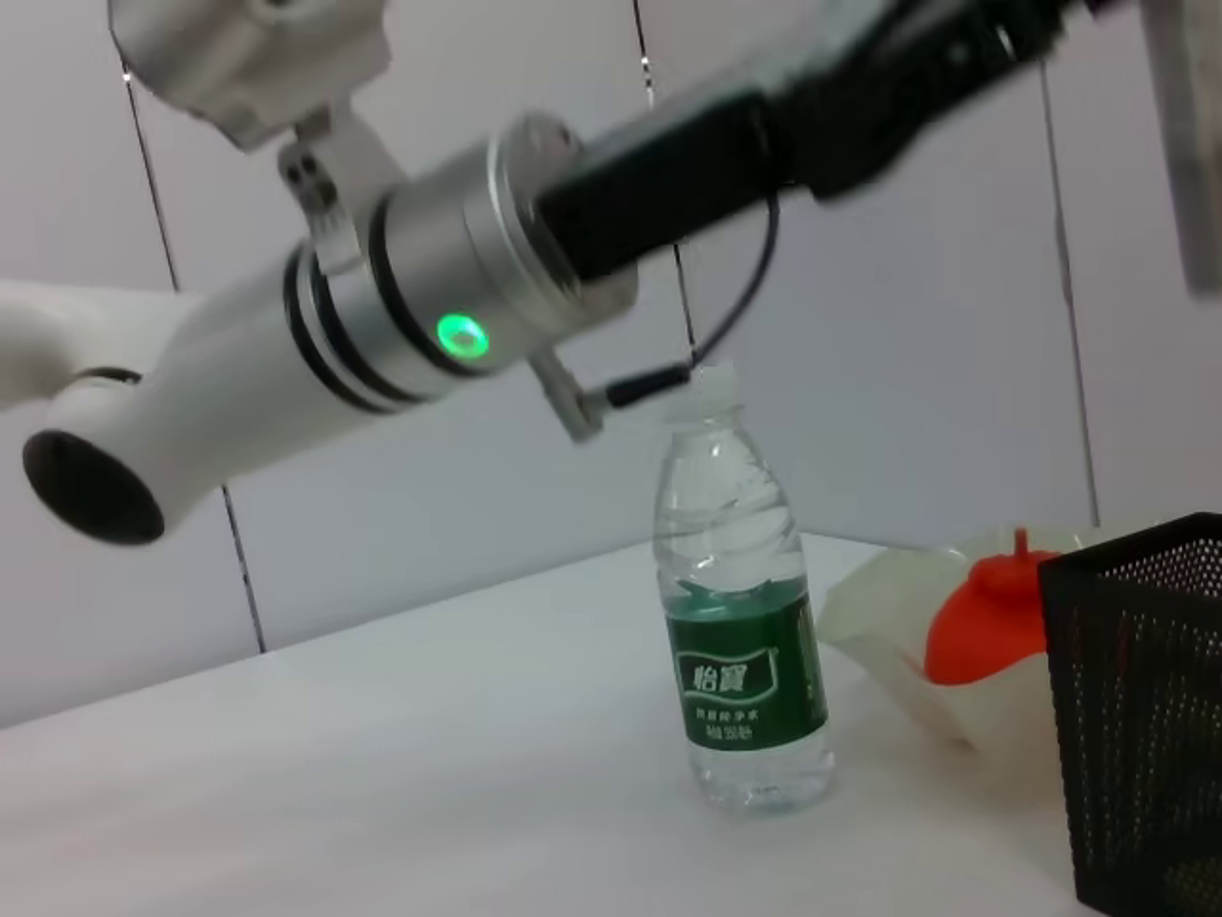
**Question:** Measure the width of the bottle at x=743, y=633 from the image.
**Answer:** 5.6 cm

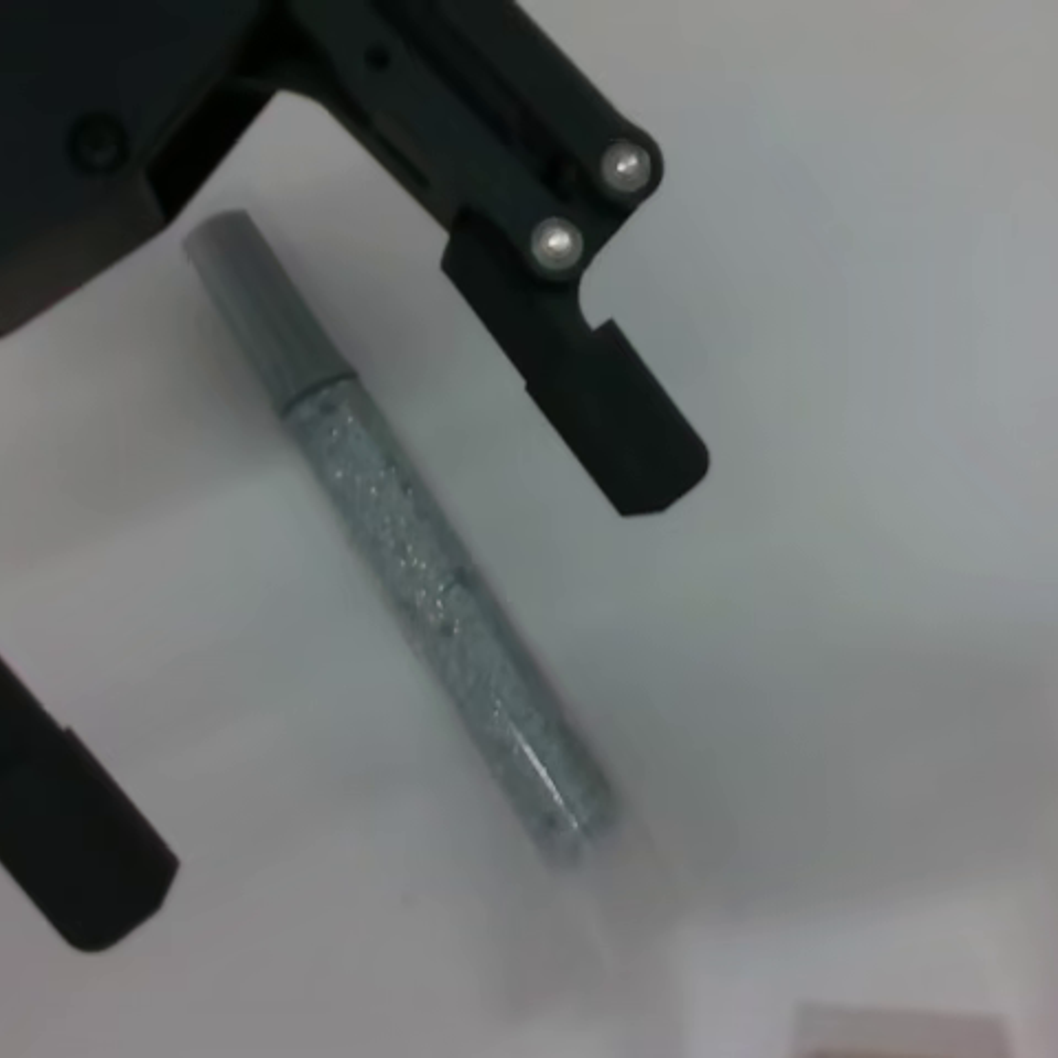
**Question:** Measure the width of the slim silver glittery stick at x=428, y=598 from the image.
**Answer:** 1.4 cm

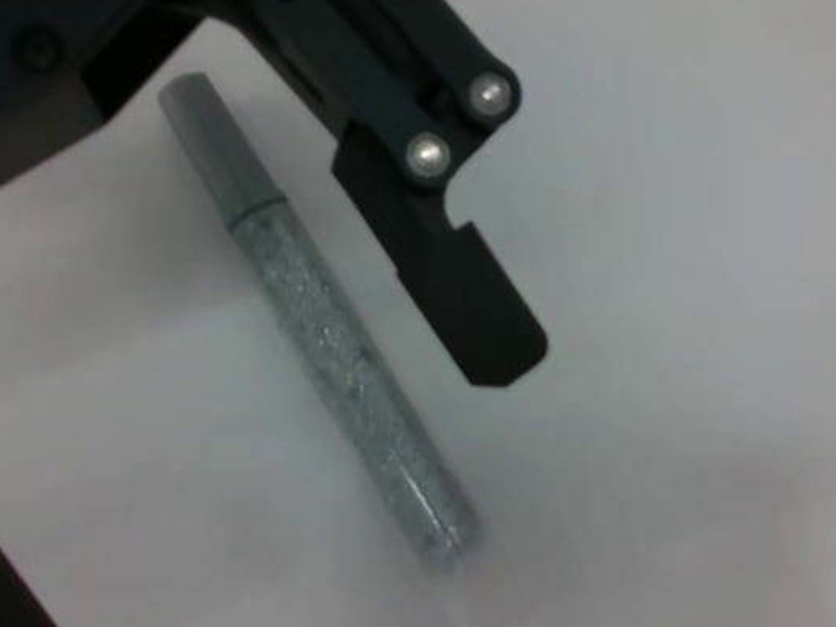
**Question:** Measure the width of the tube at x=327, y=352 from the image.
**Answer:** 1.4 cm

